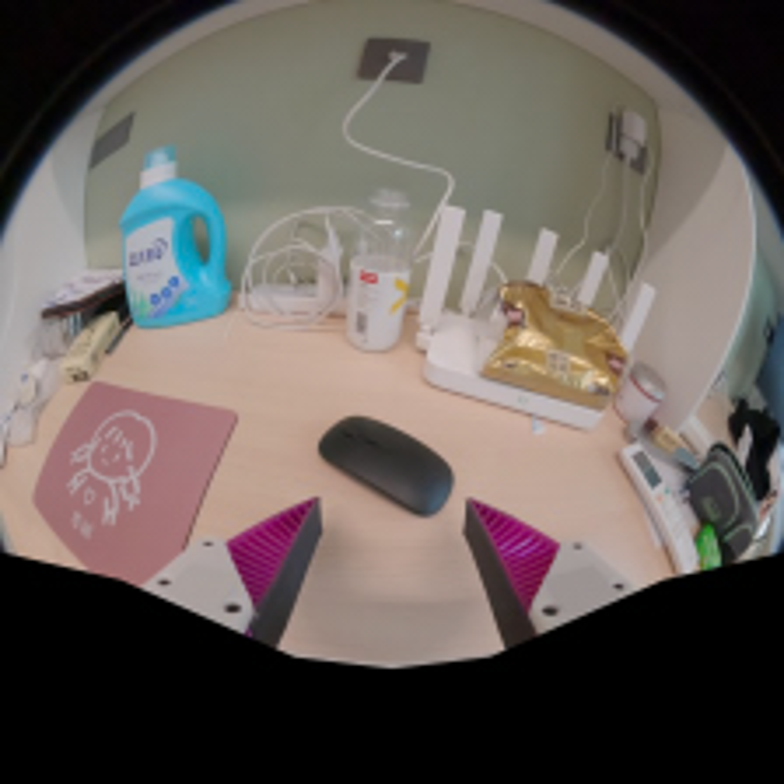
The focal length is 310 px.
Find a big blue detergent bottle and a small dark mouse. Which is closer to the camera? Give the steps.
Big blue detergent bottle: pixel (166, 278), depth ≈ 31.0 cm
Small dark mouse: pixel (379, 456), depth ≈ 22.4 cm
Comparison: 22.4 < 31.0
Closer to the camera: small dark mouse
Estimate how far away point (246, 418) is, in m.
0.263
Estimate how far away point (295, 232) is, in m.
0.393
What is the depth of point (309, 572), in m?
0.172
